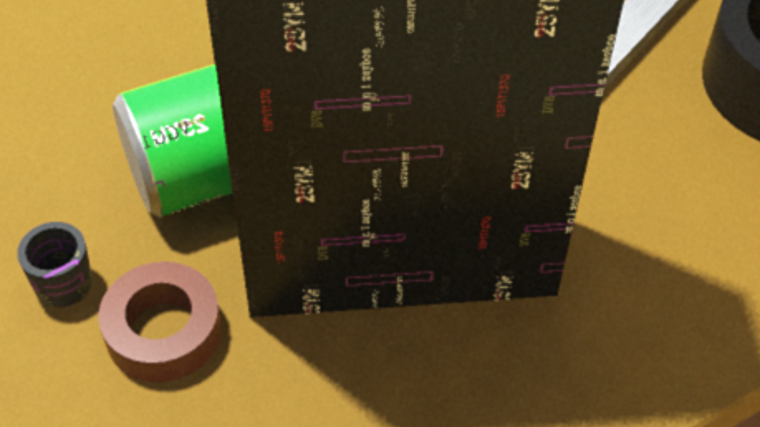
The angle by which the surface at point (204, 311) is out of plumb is 90 degrees.
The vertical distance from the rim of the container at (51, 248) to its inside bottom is 1.1 inches.
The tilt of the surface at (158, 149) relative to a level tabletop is 40 degrees.
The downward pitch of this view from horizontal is 53 degrees.
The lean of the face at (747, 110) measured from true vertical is 0 degrees.
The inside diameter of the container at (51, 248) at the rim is 1.0 inches.
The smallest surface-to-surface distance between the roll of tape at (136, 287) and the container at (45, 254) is 0.6 inches.
